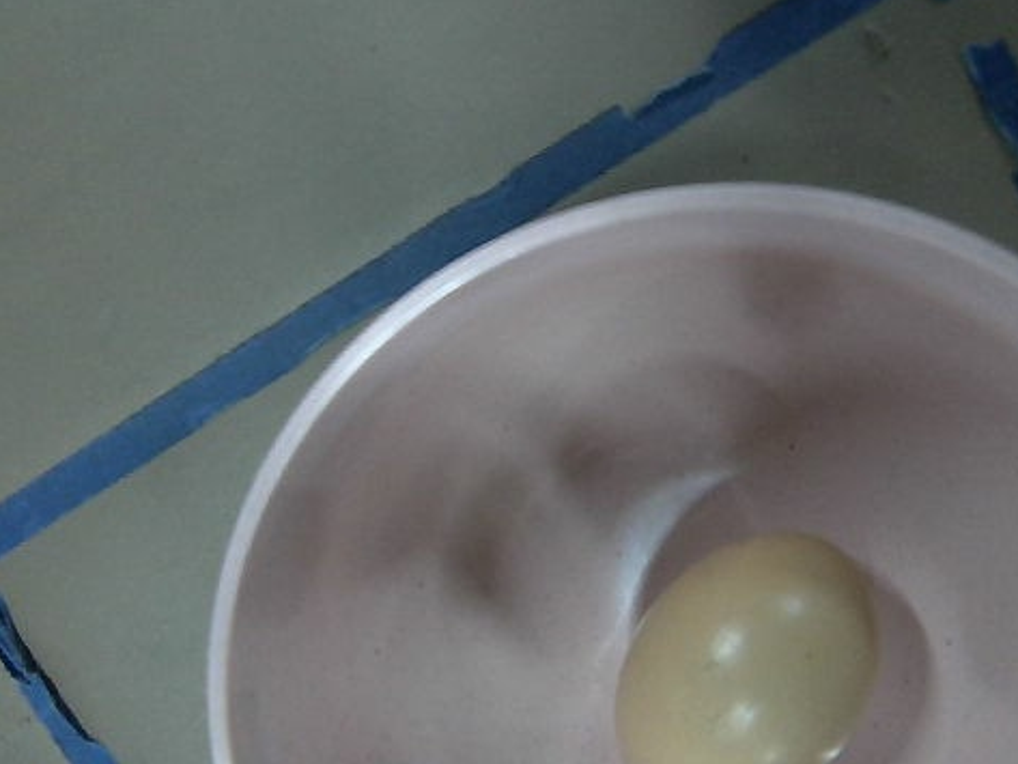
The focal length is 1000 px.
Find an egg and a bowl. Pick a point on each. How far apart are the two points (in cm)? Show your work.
Egg: pixel (752, 661), depth ≈ 17.1 cm
Bowl: pixel (651, 379), depth ≈ 18.5 cm
Offset in the image plane ≈ 5.2 cm
Depth offset = 18.5 - 17.1 = 1.4 cm
Straight-line distance = √(offset in the image plane² + depth offset²) = √(5.2² + 1.4²) = 5.4 cm
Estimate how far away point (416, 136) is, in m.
0.19
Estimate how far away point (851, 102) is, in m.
0.19
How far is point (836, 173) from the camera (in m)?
0.19
